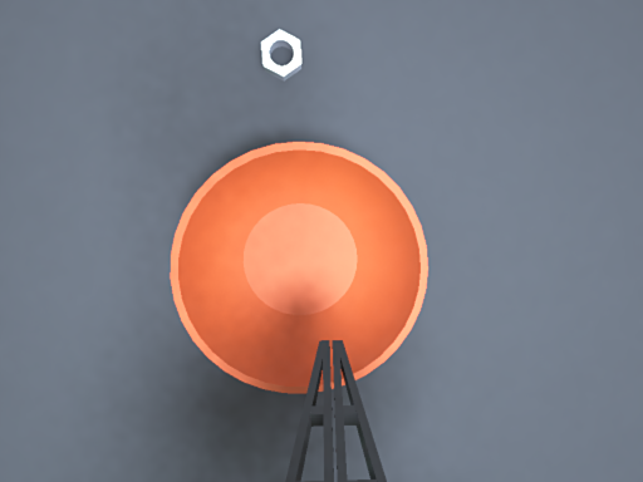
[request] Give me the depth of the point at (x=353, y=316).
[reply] about 18 centimetres
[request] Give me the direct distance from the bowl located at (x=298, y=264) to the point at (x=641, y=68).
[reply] about 19 centimetres
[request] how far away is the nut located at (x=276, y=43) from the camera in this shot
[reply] about 17 centimetres
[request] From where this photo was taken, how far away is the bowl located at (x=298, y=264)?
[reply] about 18 centimetres
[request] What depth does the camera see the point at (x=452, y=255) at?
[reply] about 19 centimetres
